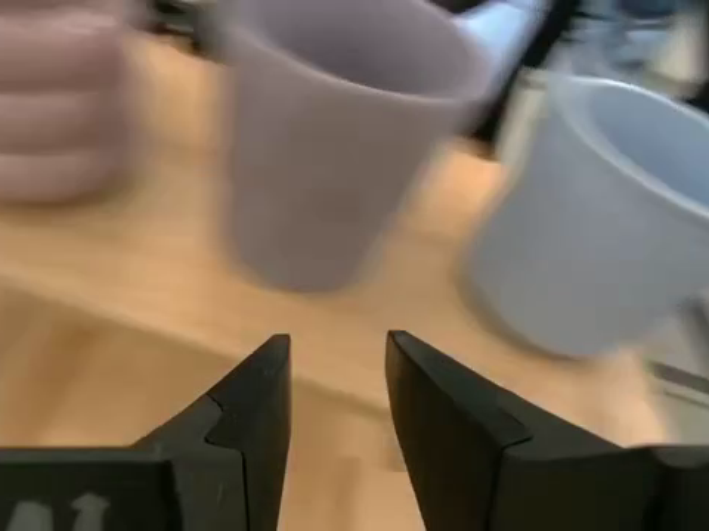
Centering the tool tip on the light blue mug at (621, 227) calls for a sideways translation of 9.4 cm right.
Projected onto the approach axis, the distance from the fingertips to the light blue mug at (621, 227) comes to 5.0 cm.
